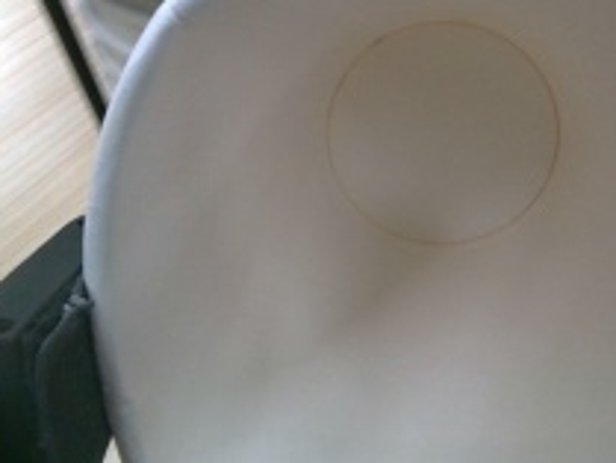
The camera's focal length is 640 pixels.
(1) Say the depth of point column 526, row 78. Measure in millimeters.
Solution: 105 mm
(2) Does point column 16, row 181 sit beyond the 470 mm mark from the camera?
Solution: no
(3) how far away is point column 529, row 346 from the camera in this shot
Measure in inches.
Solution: 3.8 in
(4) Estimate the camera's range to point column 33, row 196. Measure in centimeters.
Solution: 26.8 cm
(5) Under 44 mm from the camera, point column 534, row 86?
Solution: no
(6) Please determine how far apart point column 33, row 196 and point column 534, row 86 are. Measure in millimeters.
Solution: 221 mm
